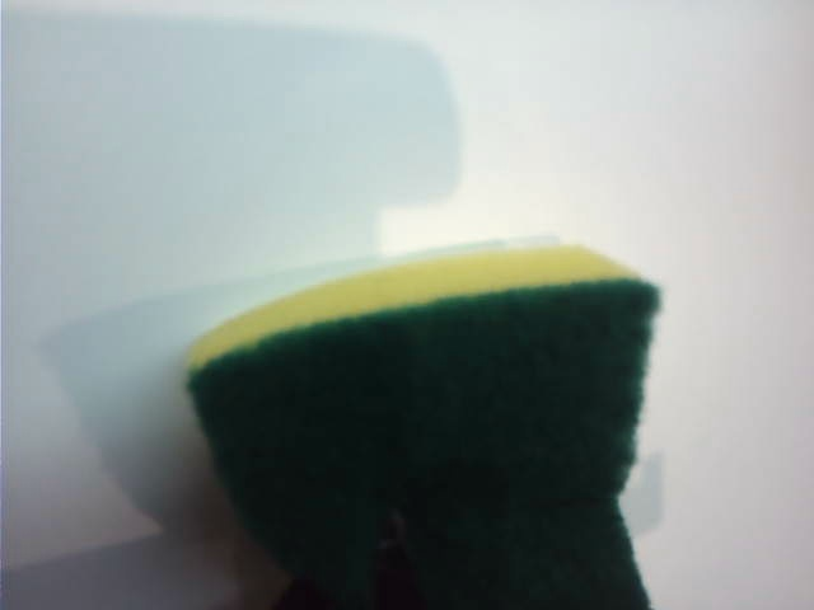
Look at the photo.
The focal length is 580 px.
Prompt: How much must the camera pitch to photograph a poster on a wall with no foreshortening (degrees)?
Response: approximately 66°

